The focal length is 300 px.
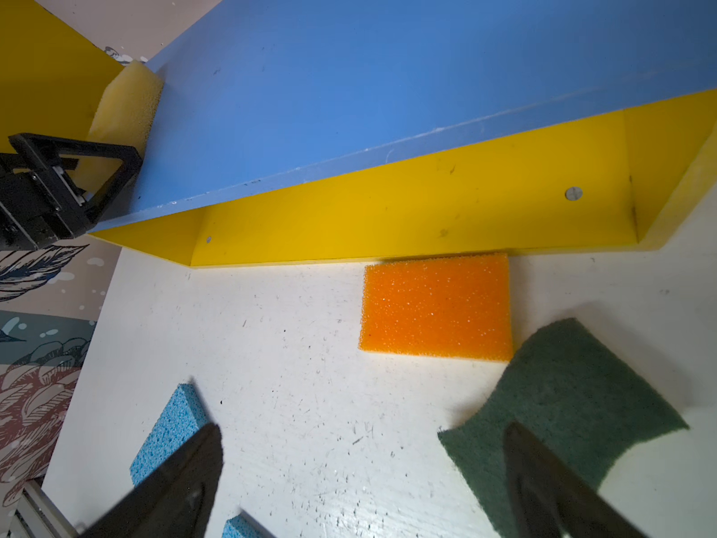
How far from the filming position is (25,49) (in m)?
0.305

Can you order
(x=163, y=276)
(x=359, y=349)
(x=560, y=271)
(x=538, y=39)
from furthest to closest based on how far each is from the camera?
(x=163, y=276) → (x=359, y=349) → (x=560, y=271) → (x=538, y=39)

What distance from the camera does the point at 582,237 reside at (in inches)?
7.66

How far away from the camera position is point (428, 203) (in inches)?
10.32

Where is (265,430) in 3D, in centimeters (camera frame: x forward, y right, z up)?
(30.3, -9.2, -14.9)

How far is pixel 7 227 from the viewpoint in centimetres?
21.4

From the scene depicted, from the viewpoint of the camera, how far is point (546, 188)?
0.214m

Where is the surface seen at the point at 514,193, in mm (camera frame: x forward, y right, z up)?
(225, 117, 53)

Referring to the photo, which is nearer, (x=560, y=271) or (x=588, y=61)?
(x=588, y=61)

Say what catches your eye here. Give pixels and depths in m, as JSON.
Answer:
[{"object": "wavy dark-green sponge", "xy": [576, 391], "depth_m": 0.167}, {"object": "orange sponge", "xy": [436, 308], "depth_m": 0.225}]

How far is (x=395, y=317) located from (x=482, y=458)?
102 mm

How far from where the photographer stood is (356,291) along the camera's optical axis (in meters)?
0.291

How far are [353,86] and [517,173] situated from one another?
0.481 ft

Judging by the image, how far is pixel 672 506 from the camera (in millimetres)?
152

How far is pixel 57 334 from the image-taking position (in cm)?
59.4

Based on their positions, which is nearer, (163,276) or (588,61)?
(588,61)

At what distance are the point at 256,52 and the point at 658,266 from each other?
295 millimetres

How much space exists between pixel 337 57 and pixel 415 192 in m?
0.133
